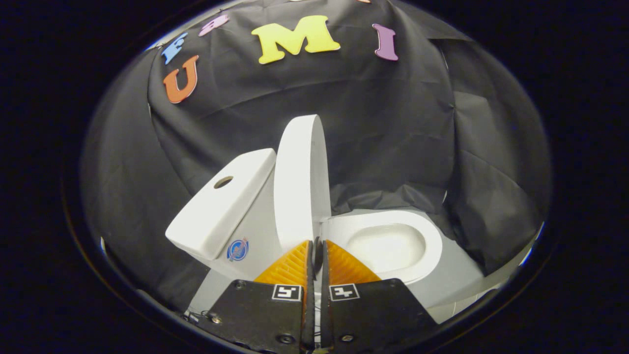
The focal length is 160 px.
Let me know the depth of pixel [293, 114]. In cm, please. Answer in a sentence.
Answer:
It's roughly 76.2 cm from the lens.
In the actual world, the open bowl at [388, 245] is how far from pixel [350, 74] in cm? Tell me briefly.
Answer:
Best guess: 90.1 cm.
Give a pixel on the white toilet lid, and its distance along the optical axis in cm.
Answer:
[295, 187], 14.2 cm
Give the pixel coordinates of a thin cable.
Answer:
I can't answer that: there isn't a thin cable in the photo.
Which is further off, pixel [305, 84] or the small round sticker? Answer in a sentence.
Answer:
Pixel [305, 84] is further away.
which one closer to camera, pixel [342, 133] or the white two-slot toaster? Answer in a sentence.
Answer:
I don't see the white two-slot toaster anywhere in the frame.
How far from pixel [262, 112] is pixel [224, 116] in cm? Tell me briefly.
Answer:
Approximately 22.2 cm.
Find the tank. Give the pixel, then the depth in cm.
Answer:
[216, 211], 19.5 cm
